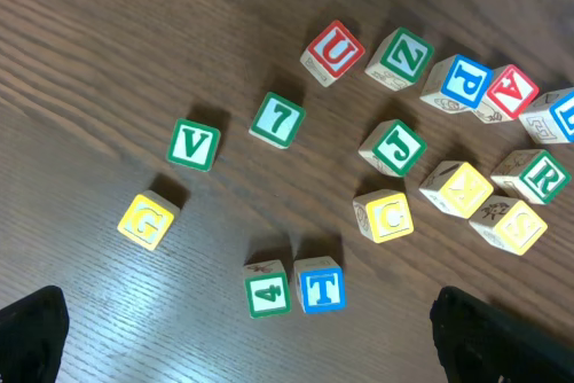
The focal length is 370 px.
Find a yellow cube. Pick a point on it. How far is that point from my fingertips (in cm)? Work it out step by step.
Where the fingertips would meet: at (242, 308), depth ≈ 9.5 cm
Yellow cube: at (150, 215), depth ≈ 25.6 cm
Ahead = object depth - fingertip depth = 25.6 - 9.5 = 16.1 cm
Right of the fingertips ≈ -6.5 cm
Down from the fingertips ≈ -0.8 cm
Distance = √(ahead² + right² + down²) = √(16.1² + (-6.5)² + (-0.8)²) = 17.4 cm
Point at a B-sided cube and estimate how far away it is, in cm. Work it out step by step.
Location: (333, 51)
Edges: (312, 74), (351, 35)
Apparent span = √((351 - 312)² + (74 - 35)²) = 55 px
True span ≈ 3.6 cm
Distance from the camera = focal length × true span / apparent span = 370 × 3.6 / 55 = 24.2 cm
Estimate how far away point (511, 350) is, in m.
0.067
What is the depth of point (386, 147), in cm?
25.9
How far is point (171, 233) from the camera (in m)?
0.289
